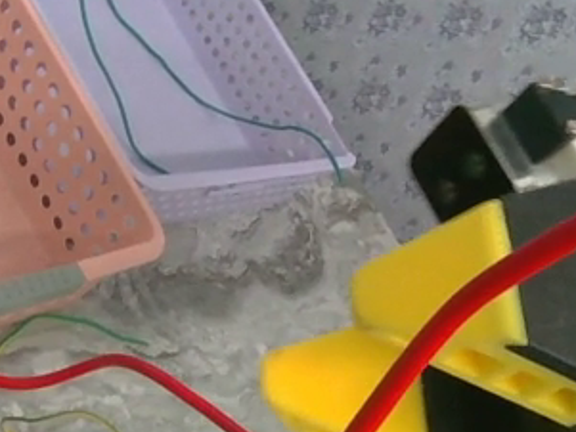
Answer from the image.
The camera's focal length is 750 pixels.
**Checking: how far is the spot at 291,4 from my camera right now?
A) 43.7 centimeters B) 20.8 centimeters C) 91.5 centimeters D) 9.9 centimeters**
C)

**how far is the spot at 462,75 from the spot at 291,4 in real life
A) 39.7 centimeters B) 23.5 centimeters C) 67.0 centimeters**
B)

**Give me the difference in range between the spot at 462,75 and the spot at 117,85, the first being farther.
A) 32.8 centimeters B) 13.4 centimeters C) 21.0 centimeters**
C)

**Checking: how far is the spot at 508,406 from my camera right now?
A) 23.1 centimeters B) 11.1 centimeters C) 48.1 centimeters**
A)

**Tell me by how much the spot at 215,44 is farther from the camera than the spot at 523,377.
A) 51.8 centimeters B) 84.7 centimeters C) 226.1 centimeters D) 138.3 centimeters**
A)

**Could you check if the spot at 286,222 is closer to the camera than 100 centimeters?
A) Yes B) No**
A)

